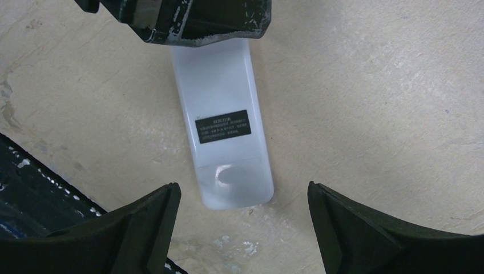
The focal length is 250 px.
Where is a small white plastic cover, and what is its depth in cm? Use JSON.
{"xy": [212, 67], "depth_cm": 16.6}
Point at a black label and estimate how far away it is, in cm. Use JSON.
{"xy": [227, 125], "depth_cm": 17.1}
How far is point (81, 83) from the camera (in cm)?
19.5
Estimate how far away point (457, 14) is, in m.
0.164
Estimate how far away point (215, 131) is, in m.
0.172
